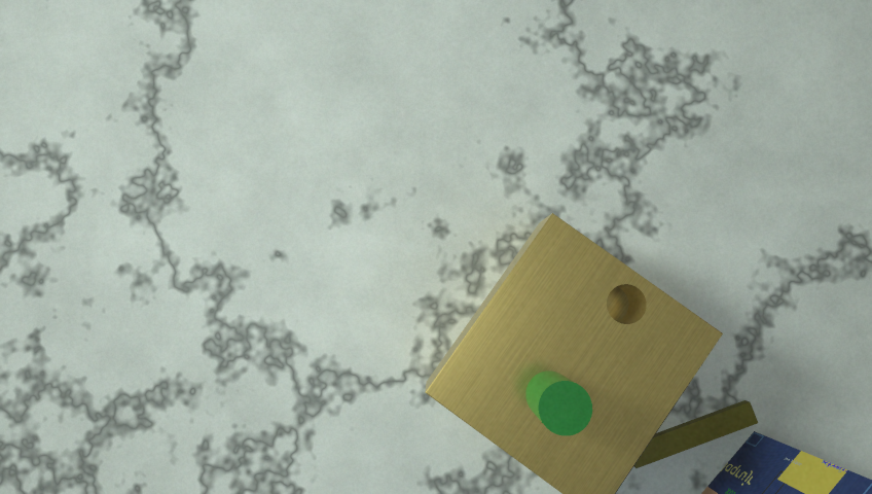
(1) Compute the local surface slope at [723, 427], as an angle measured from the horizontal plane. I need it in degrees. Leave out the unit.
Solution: 0
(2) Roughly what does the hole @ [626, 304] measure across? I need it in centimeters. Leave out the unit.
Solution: 1.8
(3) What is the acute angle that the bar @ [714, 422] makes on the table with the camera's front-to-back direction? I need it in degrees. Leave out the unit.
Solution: 70
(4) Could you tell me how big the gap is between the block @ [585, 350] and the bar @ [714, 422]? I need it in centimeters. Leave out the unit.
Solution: 0.5
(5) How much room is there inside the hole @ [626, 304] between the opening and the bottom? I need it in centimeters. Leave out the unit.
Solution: 2.5
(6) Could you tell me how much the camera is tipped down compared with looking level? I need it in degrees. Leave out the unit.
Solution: 85
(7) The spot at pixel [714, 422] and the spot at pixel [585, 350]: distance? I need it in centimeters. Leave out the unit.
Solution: 8.5
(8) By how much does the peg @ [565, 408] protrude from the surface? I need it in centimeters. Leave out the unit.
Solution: 3.3
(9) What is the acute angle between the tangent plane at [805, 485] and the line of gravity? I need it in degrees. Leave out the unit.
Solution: 0
